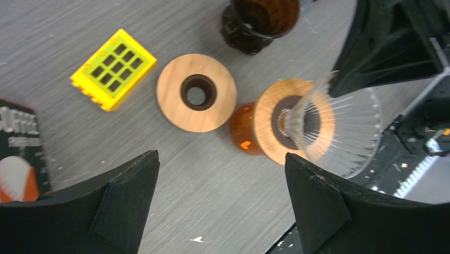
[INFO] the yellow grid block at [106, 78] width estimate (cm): 6.8
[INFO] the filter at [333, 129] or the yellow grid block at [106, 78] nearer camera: filter
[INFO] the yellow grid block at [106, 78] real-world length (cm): 10.0
